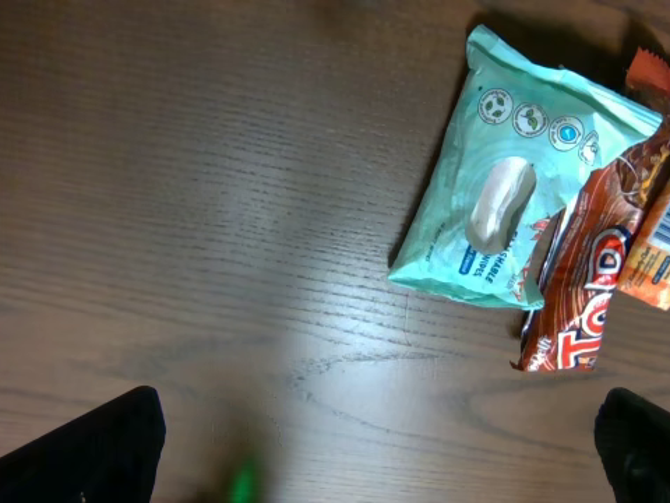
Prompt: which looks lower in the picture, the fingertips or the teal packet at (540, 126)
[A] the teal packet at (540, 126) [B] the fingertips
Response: [B] the fingertips

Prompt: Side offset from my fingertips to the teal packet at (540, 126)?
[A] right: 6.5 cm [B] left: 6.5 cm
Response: [A] right: 6.5 cm

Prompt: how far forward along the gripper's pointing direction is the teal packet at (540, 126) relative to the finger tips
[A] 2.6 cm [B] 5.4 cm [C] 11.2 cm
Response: [C] 11.2 cm

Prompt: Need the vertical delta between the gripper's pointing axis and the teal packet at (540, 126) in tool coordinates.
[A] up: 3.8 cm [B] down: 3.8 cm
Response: [A] up: 3.8 cm

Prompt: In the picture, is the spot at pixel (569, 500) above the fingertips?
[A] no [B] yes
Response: [A] no

